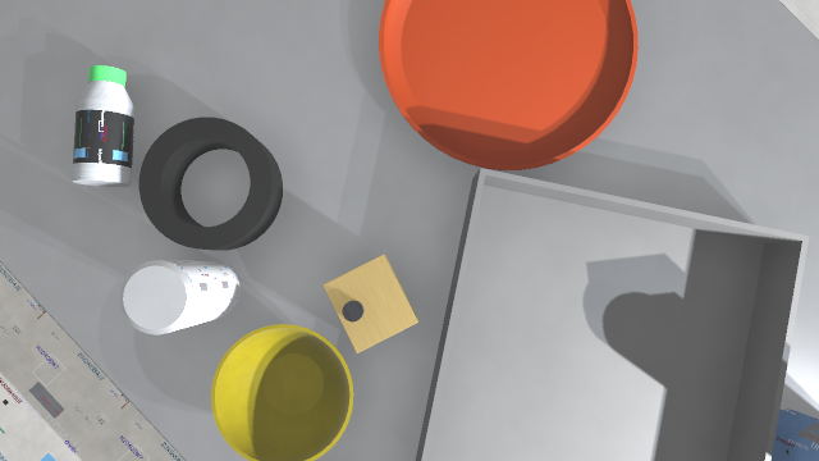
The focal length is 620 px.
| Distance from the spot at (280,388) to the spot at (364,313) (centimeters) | 12.8 |
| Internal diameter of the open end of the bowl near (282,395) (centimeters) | 11.2 |
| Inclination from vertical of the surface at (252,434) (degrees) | 28 |
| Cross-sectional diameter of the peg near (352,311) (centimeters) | 1.7 |
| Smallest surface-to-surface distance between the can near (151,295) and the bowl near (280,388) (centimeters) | 2.8 |
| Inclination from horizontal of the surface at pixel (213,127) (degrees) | 0 |
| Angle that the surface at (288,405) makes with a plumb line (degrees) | 90 |
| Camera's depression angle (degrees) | 87 |
